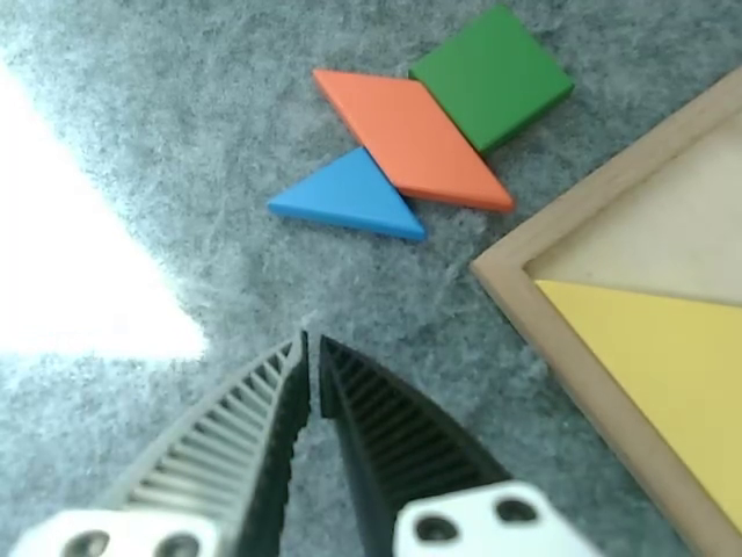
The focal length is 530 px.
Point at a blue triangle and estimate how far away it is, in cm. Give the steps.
Location: (348, 197)
Endpoints: (345, 226), (360, 148)
Apparent size = √((360 − 345)² + (226 − 148)²) = 79 px
Actual size ≈ 2.2 cm
Depth = focal length × actual size ÷ apparent size = 530 × 2.2 ÷ 79 = 14.8 cm
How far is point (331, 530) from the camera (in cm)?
12.9
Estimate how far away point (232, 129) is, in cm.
15.3
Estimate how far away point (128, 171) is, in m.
0.151
